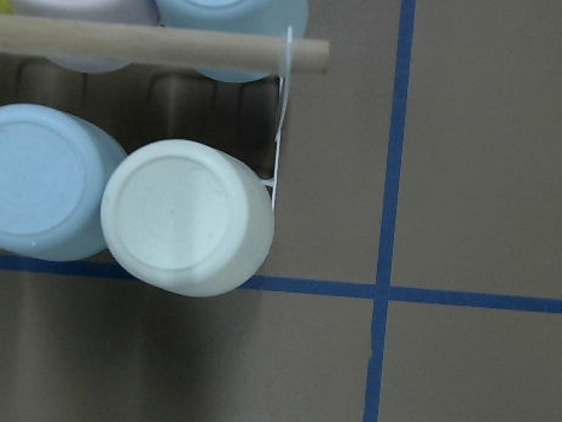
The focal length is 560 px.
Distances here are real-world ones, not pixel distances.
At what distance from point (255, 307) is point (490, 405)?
0.574 feet

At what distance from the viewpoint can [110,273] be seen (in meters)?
0.372

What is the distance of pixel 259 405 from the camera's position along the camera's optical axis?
0.375 m

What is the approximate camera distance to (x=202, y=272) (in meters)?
0.217

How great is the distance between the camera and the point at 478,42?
15.18 inches

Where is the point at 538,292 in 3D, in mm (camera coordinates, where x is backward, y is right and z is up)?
(-385, 178, -56)

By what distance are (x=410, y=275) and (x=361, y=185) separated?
7.0cm

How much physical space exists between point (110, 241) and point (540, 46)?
325 mm

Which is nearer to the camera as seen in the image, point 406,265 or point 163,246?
point 163,246

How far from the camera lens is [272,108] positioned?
37.8 centimetres

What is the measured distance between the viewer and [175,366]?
0.373 m

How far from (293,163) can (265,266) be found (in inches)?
2.83

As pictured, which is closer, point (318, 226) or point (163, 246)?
point (163, 246)

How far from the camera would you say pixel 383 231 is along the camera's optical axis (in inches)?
14.96

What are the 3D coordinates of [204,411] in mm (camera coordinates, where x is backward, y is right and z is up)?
(-373, -51, -135)

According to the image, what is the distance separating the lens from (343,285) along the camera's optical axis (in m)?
0.379

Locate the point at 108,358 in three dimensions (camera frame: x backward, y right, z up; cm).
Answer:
(-37.1, -11.5, -9.8)

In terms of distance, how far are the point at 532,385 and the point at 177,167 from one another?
0.304 metres

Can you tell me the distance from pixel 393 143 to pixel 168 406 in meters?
0.233

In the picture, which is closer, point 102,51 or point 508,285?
point 102,51

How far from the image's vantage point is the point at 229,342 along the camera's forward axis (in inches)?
14.74
